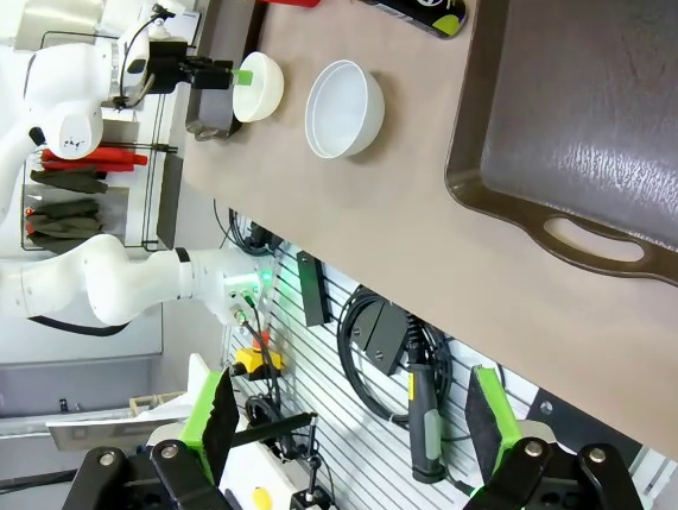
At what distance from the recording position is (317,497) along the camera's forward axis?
2.537 ft

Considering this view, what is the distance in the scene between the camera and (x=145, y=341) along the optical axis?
4.342m

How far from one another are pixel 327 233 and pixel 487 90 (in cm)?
28.0

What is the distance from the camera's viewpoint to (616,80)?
0.261m

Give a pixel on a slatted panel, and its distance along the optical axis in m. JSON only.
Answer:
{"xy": [329, 390], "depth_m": 0.799}

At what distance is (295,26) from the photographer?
2.025ft

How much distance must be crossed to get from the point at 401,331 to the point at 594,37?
473mm

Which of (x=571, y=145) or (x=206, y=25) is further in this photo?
(x=206, y=25)

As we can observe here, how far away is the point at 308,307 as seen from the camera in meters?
0.814

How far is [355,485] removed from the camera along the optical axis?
74.2cm

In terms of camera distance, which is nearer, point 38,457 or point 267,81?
point 267,81

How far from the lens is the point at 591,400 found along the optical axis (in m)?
0.288

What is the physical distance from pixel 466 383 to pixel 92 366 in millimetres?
4660

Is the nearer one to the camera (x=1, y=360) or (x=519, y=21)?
(x=519, y=21)

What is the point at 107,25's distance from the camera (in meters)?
2.709

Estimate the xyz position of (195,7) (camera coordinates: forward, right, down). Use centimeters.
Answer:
(303.0, -119.3, -205.4)

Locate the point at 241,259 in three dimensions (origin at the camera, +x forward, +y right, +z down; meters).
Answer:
(0.962, -0.221, 0.011)

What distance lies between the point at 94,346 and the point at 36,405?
3.600 ft
